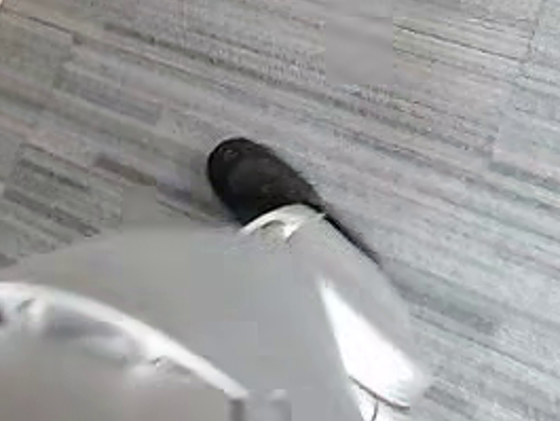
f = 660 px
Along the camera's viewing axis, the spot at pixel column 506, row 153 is 54.7 centimeters out.
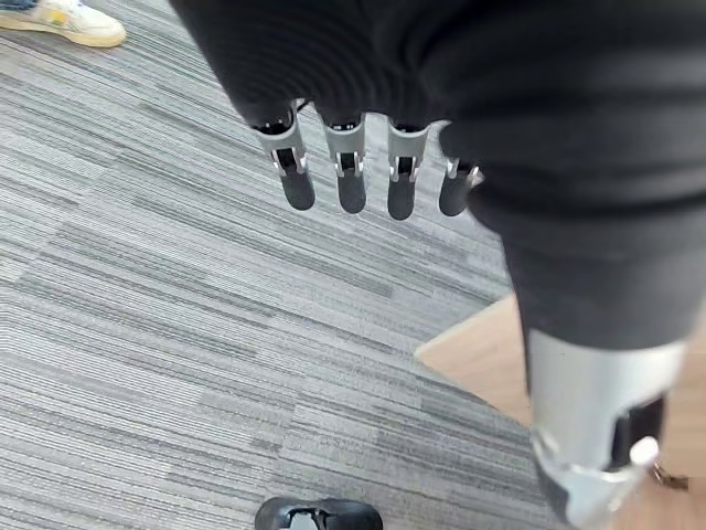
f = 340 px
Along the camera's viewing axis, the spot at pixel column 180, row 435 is 46.5 centimeters out.
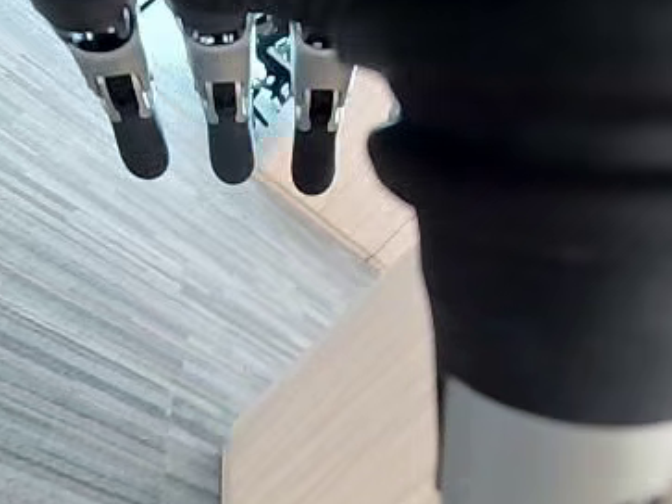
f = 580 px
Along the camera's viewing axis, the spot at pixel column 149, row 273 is 101.6 centimeters out.
